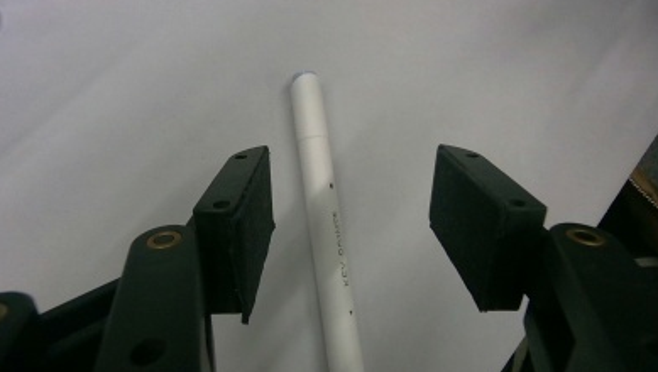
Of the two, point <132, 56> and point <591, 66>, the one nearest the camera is point <132, 56>.
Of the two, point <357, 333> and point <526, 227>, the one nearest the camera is point <526, 227>.
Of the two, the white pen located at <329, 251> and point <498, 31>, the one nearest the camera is the white pen located at <329, 251>.
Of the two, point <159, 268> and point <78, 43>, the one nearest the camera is point <159, 268>.
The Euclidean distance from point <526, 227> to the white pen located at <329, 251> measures 8.1cm.
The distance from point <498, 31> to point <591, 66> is 5.5cm.
